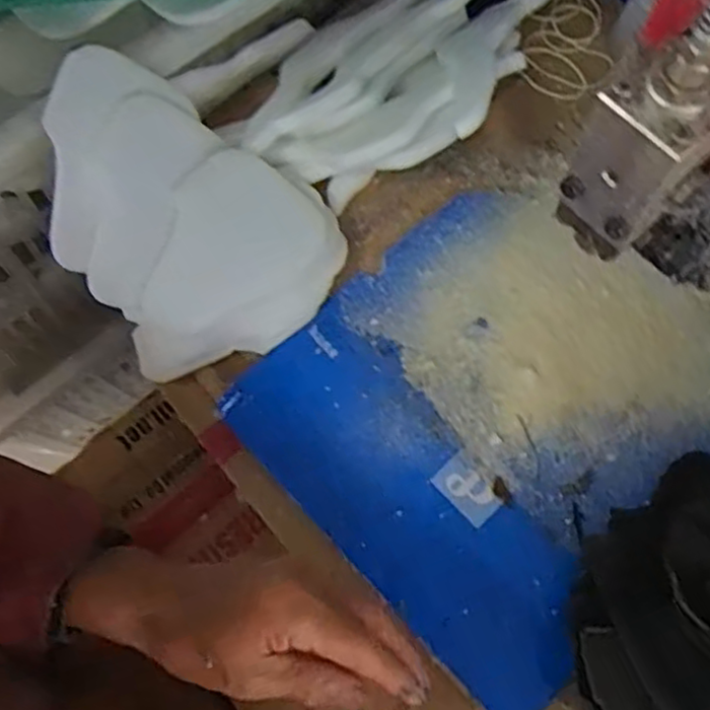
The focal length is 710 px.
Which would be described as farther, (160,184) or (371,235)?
(371,235)

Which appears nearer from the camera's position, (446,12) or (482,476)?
(482,476)

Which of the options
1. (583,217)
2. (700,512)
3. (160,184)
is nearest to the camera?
(583,217)

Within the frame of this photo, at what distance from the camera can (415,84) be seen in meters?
0.574

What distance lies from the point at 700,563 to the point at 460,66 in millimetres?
398

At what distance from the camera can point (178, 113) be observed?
19.67 inches

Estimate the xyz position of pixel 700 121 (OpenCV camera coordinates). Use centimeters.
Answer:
(10.7, -7.2, 22.0)

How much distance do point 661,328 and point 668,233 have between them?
27.0 cm

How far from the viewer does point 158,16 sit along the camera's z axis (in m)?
0.506

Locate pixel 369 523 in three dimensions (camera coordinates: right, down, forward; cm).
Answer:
(1.0, 11.8, 49.6)

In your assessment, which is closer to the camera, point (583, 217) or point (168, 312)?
point (583, 217)

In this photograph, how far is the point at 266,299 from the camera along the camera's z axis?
1.723ft

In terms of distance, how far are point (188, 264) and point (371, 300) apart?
0.138 metres

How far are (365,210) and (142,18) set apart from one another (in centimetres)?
21.1

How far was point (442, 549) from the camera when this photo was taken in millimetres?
489

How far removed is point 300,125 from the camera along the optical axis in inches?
21.28

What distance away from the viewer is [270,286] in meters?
0.527

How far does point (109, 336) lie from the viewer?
0.861 meters

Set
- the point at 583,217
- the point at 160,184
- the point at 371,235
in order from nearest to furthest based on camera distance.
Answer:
the point at 583,217
the point at 160,184
the point at 371,235

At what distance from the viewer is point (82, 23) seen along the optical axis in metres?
0.500

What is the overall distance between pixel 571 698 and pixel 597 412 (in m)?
0.191

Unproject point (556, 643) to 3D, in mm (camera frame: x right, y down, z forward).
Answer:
(131, 188, 464)

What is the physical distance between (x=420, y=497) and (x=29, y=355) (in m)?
0.518
